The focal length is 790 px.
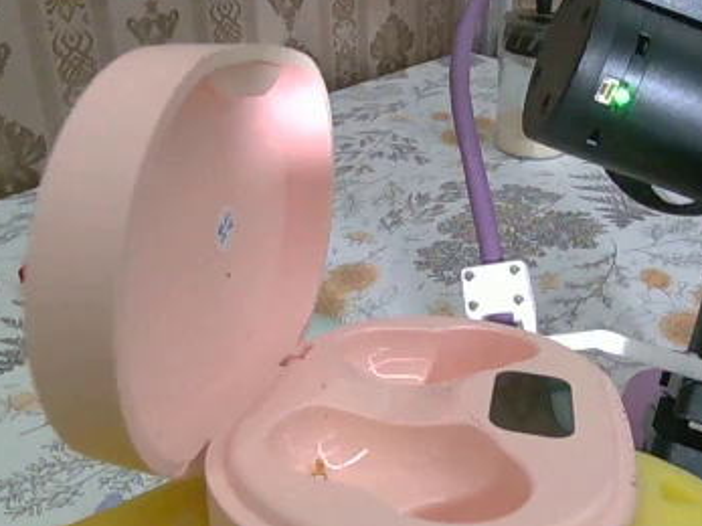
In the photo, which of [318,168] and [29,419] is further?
[29,419]

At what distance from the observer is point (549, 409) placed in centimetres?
8.0

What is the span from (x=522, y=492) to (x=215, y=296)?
0.127ft

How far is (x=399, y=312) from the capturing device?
469 mm

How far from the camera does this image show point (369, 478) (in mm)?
76

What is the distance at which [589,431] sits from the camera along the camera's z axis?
75mm

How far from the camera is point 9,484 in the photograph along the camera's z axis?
0.35 metres

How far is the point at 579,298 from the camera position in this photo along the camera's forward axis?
0.46 metres

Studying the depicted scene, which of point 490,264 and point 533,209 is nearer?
point 490,264

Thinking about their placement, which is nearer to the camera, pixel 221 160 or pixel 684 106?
pixel 221 160

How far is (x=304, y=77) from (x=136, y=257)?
38 mm

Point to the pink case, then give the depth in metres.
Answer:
[369,419], 0.078 metres

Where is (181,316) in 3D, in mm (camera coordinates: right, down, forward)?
(-16, 5, 78)

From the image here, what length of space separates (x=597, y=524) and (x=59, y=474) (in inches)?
13.28

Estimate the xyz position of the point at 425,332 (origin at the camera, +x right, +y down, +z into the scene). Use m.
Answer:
(0.010, 0.009, 0.101)

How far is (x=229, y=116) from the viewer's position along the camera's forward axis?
0.09 metres

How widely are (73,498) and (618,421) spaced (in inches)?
12.40

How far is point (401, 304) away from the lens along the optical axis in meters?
0.46
